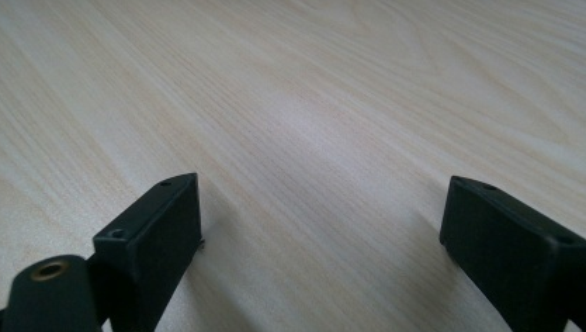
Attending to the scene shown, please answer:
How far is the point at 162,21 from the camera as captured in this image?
0.508 feet

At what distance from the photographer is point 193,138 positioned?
119 mm

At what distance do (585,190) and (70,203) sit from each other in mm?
182

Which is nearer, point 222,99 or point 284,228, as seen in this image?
point 284,228

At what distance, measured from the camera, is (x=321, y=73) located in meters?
0.137

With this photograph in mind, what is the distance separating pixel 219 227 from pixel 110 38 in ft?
0.379

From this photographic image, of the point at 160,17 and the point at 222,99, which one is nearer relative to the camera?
the point at 222,99

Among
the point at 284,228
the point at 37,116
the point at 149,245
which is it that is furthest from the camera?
the point at 37,116

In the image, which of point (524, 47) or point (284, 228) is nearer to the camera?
point (284, 228)

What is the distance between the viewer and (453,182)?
80 mm

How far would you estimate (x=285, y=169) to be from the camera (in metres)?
0.113

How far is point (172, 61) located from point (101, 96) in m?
0.034

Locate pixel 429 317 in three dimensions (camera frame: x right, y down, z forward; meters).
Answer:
(0.040, 0.044, 0.089)

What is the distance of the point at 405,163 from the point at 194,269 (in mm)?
82

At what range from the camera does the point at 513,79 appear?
0.136 metres

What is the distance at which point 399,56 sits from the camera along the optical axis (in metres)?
0.143

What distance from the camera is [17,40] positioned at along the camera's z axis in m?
0.147

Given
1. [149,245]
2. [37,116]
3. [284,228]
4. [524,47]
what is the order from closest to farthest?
1. [149,245]
2. [284,228]
3. [37,116]
4. [524,47]

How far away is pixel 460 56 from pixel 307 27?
0.244 ft

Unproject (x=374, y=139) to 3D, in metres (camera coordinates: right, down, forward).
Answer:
(0.032, -0.010, 0.120)

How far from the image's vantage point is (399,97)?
13.1 centimetres

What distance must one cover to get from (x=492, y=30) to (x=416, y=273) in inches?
5.23

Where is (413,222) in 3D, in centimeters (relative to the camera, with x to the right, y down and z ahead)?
(4.1, 1.9, 10.3)
